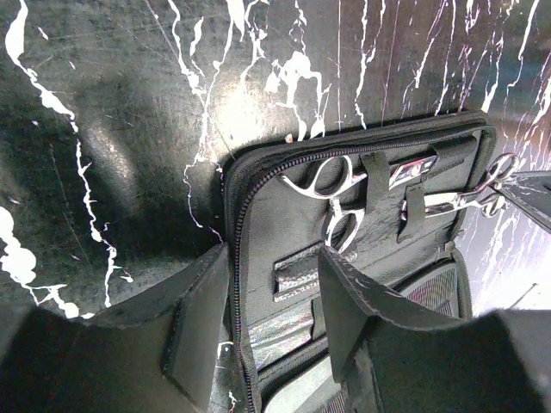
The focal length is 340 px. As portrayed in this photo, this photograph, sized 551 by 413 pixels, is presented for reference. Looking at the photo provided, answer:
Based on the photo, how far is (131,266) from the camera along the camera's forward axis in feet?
0.422

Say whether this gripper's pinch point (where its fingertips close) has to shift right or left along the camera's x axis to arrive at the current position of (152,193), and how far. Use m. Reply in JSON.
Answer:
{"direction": "left", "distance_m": 0.044}

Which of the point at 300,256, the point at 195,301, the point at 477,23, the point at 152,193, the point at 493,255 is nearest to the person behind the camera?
the point at 195,301

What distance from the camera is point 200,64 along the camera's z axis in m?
0.117

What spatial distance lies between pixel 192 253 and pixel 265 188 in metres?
0.042

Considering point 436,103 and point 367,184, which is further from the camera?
point 436,103

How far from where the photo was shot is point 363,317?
0.075 meters

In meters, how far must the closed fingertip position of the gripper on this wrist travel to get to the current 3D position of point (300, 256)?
0.028

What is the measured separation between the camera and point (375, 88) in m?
0.174

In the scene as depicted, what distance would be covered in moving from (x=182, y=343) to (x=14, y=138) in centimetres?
7.5

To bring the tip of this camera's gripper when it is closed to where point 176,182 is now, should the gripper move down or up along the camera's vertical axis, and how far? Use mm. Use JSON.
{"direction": "up", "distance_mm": 29}

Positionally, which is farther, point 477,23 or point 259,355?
point 477,23

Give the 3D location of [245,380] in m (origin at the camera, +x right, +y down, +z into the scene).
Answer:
(-0.017, 0.091, 0.178)

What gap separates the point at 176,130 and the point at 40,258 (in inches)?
2.43

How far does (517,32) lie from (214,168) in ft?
0.834

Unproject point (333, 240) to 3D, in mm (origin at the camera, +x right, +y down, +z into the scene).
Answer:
(31, 17, 184)

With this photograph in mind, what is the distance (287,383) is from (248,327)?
2.24 inches

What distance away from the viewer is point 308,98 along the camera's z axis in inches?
5.92

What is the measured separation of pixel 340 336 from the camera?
0.329 feet

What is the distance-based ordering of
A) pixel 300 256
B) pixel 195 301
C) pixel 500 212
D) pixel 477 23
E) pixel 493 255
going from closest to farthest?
pixel 195 301 < pixel 300 256 < pixel 477 23 < pixel 500 212 < pixel 493 255

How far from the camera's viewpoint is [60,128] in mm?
99

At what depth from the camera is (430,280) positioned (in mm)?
269

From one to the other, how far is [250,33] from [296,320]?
5.81 inches

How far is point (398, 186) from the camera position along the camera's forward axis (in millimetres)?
203

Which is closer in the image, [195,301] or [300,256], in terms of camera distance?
[195,301]

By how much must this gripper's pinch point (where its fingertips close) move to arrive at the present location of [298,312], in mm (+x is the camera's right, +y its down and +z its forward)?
(14, 39, 41)

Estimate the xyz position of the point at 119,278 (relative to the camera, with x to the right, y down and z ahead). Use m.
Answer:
(-0.060, 0.026, 0.128)
